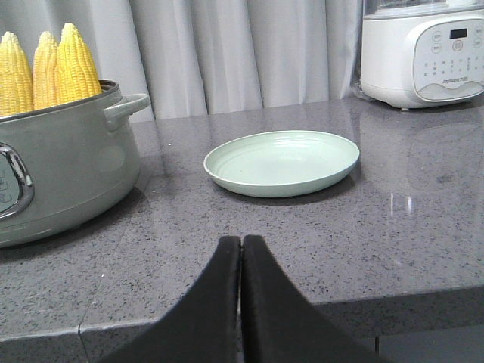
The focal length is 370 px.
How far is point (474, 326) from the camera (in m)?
0.299
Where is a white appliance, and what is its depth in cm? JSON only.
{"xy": [422, 45], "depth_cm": 63.0}
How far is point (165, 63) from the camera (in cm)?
84.4
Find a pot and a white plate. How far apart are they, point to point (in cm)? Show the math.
Pot: pixel (69, 158), depth ≈ 36.9 cm
White plate: pixel (276, 164), depth ≈ 51.4 cm
Offset across the image ≈ 21.5 cm
Depth offset = 51.4 - 36.9 = 14.5 cm
Total distance = √(offset across the image² + depth offset²) = √(21.5² + 14.5²) = 25.9 cm
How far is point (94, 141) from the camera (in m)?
0.390
